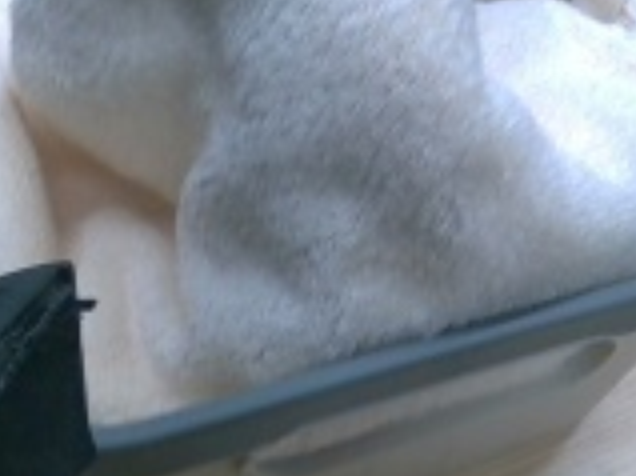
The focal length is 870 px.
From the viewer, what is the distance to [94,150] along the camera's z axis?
0.221 meters

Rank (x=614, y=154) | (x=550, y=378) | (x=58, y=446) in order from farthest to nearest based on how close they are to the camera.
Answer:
(x=550, y=378) → (x=614, y=154) → (x=58, y=446)

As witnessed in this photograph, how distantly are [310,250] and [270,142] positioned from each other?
20 mm

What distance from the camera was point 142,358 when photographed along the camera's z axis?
0.632ft

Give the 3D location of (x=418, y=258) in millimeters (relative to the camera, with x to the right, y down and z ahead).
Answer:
(17, 4, 151)

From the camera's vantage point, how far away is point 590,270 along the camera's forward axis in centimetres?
16.9

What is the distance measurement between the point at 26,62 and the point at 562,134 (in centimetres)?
12.3

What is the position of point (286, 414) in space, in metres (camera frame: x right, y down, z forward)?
(-0.006, 0.031, 0.153)

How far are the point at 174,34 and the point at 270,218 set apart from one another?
4.8 cm

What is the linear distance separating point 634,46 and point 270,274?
122mm

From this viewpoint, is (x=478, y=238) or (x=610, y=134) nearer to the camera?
(x=478, y=238)

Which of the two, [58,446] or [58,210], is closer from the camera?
[58,446]

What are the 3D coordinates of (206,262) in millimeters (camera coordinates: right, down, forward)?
(-22, 5, 174)

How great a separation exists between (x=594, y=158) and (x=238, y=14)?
0.077 metres

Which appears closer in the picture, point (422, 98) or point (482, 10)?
point (422, 98)

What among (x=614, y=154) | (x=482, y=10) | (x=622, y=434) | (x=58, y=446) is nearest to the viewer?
(x=58, y=446)

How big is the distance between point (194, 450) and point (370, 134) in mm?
61

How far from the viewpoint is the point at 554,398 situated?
21.0 centimetres

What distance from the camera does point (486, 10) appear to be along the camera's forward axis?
221mm

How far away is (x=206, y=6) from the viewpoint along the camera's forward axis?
0.528 feet

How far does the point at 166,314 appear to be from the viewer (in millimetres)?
191

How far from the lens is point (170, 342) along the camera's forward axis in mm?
186

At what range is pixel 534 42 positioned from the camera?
0.214 m
